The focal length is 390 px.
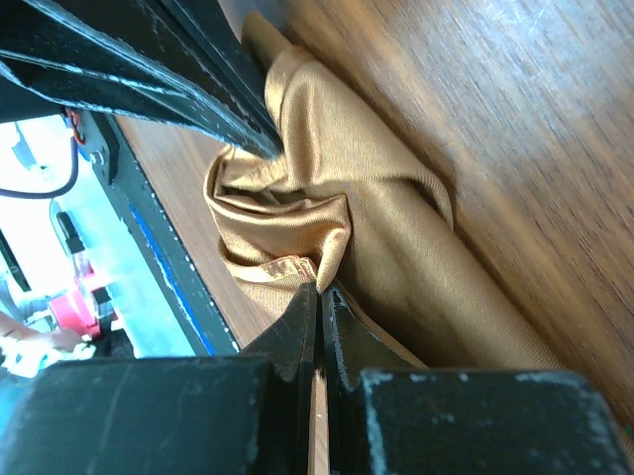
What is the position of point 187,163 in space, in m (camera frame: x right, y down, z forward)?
(-0.081, -0.047, 0.229)

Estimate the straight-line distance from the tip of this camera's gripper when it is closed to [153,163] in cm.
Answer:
19.1

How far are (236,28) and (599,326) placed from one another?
15.0 centimetres

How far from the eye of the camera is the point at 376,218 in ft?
0.385

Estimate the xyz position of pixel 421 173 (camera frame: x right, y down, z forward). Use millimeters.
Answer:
(26, -19, 103)

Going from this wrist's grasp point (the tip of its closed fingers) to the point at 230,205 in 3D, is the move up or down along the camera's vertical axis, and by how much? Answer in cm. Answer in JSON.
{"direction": "up", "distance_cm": 3.2}

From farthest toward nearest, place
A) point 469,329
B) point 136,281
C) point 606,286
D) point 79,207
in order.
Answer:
point 79,207, point 136,281, point 469,329, point 606,286

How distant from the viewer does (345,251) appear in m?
0.137

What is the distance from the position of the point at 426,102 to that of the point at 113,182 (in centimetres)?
34.4

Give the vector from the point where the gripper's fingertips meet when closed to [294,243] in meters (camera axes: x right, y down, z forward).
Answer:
(-0.010, -0.018, -0.007)

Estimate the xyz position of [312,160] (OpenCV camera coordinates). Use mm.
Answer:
(-4, -26, 124)

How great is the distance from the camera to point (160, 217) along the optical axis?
1.002 feet

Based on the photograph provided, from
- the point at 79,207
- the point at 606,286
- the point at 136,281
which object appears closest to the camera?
the point at 606,286

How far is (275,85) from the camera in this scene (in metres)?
0.113

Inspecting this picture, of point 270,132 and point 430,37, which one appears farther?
point 270,132

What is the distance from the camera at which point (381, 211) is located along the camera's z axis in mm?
114

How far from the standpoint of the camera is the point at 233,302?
26.2 centimetres

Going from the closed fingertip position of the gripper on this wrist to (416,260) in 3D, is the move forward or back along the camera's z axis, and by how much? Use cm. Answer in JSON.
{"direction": "back", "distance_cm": 3.8}

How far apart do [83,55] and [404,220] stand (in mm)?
97

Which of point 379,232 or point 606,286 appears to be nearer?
point 606,286

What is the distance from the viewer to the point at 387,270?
0.125 meters

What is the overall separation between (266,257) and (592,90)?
113mm

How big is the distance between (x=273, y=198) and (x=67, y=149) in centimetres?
44.0

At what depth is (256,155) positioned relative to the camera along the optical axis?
0.135m

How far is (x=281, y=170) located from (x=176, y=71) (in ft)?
0.157

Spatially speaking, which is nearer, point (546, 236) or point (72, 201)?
point (546, 236)

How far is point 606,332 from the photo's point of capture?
8.7 centimetres
